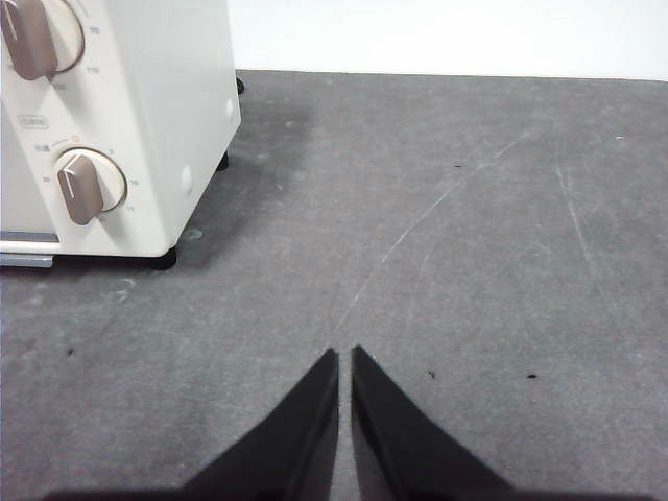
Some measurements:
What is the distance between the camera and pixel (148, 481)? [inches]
The z-distance from the camera to pixel (148, 481) is 7.9 inches.
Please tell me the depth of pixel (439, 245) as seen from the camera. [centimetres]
In camera coordinates, pixel (439, 245) has a depth of 33.6 centimetres.
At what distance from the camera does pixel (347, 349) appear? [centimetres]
The z-distance from the camera to pixel (347, 349) is 25.9 centimetres.
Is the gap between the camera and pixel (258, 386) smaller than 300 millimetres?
Yes
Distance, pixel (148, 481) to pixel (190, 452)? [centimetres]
The vector from pixel (148, 481) to pixel (190, 452) has a length of 1.9 centimetres.
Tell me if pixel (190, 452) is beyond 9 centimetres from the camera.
Yes
